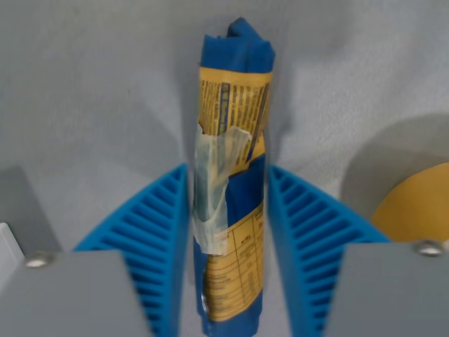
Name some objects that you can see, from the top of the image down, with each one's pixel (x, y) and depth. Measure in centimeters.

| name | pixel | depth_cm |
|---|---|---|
| yellow round object | [417, 208] | 19.2 |
| white plastic object | [11, 255] | 21.7 |

